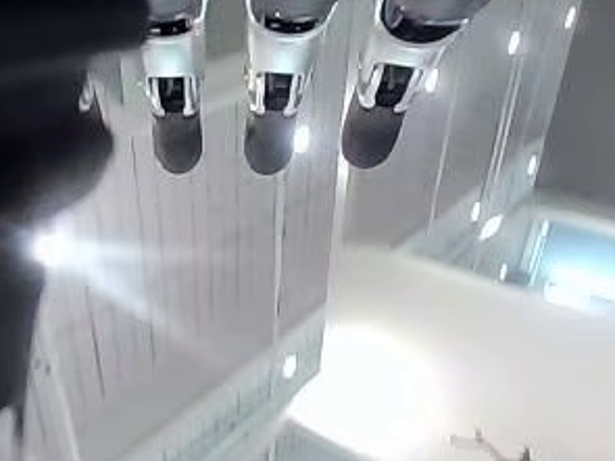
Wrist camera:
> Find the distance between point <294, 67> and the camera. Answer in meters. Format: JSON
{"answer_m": 0.166}
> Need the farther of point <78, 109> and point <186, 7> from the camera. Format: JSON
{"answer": "point <186, 7>"}
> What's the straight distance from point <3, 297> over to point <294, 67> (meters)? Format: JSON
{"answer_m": 0.119}
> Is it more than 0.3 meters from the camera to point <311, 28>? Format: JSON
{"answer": false}
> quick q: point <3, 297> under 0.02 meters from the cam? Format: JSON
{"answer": false}
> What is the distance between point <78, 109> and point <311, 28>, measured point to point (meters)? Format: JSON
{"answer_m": 0.103}
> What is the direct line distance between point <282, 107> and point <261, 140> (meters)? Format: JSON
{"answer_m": 0.017}
